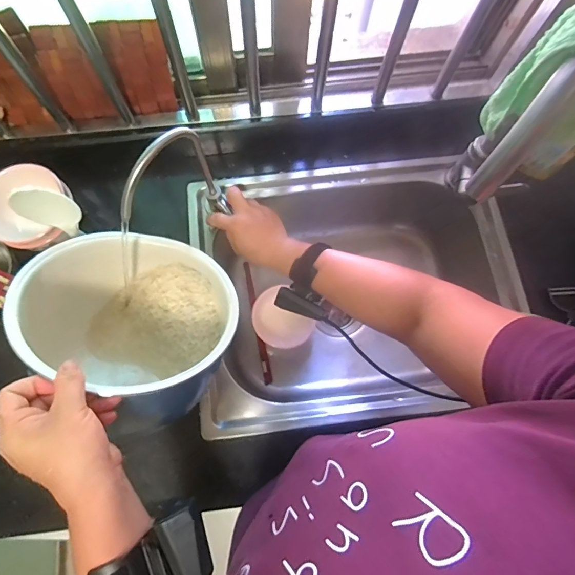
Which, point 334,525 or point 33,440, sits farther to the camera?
point 33,440

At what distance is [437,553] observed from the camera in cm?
21.1

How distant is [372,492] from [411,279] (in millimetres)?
253

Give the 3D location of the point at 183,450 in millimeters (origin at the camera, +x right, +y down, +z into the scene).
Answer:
(-141, 219, 537)

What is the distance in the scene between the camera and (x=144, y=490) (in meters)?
0.54

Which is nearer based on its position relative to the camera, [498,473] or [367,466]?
[498,473]

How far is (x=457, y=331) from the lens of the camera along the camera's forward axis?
0.37 metres

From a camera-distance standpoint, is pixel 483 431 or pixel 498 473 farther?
pixel 483 431

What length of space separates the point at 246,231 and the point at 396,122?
1.056 ft

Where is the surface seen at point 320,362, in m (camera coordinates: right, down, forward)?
(0.064, 0.144, 0.776)

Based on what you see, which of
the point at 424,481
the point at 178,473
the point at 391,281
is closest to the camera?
the point at 424,481

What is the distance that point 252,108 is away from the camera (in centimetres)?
61.3

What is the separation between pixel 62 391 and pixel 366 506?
248mm

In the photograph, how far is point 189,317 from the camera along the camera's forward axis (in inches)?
20.81

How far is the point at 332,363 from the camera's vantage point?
0.76 meters

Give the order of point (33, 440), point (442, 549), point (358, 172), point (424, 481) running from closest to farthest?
point (442, 549)
point (424, 481)
point (33, 440)
point (358, 172)

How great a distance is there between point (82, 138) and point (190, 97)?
0.629ft

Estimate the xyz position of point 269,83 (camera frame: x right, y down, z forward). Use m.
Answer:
(-0.032, -0.365, 0.701)

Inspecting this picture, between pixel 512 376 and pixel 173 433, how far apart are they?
422 mm

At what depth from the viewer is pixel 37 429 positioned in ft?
0.99

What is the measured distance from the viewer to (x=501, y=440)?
0.788 feet

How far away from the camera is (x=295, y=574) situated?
0.24 metres

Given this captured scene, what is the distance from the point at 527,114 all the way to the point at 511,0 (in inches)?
18.73
